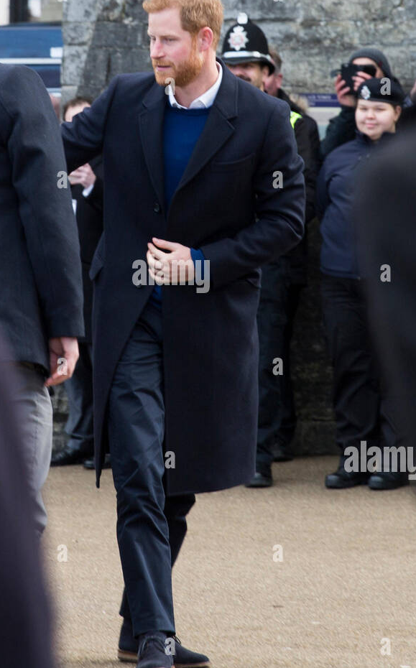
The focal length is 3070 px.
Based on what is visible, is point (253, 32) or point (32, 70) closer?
point (32, 70)

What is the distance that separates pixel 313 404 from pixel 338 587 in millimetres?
5986

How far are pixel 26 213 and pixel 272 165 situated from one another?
1.59 meters

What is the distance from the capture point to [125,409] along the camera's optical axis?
9211 millimetres

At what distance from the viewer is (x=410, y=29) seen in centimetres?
1749

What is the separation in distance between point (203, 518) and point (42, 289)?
6396mm

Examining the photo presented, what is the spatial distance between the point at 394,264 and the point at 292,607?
29.5 feet

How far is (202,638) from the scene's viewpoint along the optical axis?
1032 cm

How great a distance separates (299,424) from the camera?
17.7 meters

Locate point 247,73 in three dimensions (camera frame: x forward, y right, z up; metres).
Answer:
(14.84, 0.19, 1.26)

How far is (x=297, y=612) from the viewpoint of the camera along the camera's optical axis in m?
11.0

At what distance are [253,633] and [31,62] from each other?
19.1 meters

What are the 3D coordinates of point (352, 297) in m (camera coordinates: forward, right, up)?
(16.17, 0.76, 0.19)

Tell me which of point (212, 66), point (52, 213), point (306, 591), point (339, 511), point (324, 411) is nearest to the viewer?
point (52, 213)

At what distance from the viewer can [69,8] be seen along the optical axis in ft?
59.3

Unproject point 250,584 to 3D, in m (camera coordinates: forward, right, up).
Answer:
(11.83, 0.16, -0.96)

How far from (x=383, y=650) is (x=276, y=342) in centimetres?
647

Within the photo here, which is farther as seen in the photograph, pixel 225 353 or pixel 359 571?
pixel 359 571

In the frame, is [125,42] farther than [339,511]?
Yes

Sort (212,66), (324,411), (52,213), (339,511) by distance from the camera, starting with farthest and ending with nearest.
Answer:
(324,411) > (339,511) > (212,66) > (52,213)

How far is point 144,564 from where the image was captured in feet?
29.3

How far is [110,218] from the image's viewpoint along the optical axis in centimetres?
961

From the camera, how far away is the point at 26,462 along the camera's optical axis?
212 centimetres
